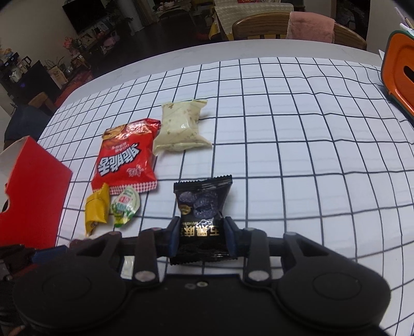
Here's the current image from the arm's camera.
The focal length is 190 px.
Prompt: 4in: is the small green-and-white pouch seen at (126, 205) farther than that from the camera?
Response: yes

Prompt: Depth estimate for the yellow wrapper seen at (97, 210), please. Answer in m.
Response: 0.205m

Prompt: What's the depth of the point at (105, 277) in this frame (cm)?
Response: 5.1cm

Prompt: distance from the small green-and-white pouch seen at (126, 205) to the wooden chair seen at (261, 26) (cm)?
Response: 62.1cm

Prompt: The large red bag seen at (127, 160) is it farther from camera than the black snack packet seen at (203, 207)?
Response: yes

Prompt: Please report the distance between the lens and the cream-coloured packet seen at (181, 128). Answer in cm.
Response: 21.3cm

